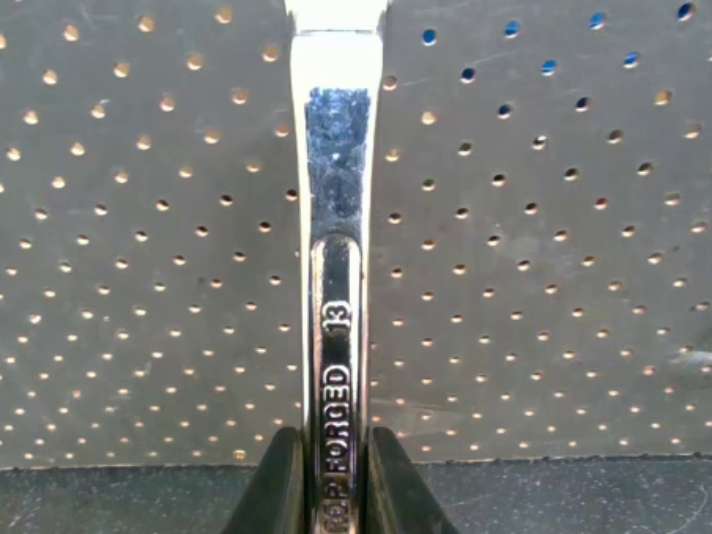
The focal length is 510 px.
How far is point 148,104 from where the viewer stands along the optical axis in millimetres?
176

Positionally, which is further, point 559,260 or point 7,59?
point 559,260

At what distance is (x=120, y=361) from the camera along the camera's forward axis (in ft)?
0.804

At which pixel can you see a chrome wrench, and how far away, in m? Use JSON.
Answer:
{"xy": [336, 222], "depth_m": 0.078}

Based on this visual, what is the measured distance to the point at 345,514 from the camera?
84 millimetres

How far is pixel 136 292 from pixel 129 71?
0.314 ft

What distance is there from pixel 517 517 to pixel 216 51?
258mm

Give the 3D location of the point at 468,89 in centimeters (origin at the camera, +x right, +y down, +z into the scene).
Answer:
(3.8, -6.0, 17.5)

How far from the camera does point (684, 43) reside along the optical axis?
167 millimetres

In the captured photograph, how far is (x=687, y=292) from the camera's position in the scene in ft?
0.727

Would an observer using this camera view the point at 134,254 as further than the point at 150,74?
Yes

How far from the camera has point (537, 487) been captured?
0.908 ft

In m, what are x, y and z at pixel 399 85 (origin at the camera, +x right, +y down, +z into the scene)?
(0.014, -0.061, 0.174)

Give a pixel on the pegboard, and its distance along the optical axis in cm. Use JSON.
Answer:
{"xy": [65, 222], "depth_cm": 20.1}

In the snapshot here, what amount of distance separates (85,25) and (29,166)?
61 millimetres

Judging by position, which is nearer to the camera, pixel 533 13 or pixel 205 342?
pixel 533 13

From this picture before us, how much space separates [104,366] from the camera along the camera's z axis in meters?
0.246

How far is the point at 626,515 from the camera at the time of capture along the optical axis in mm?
265

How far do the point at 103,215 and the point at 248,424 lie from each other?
5.31 inches
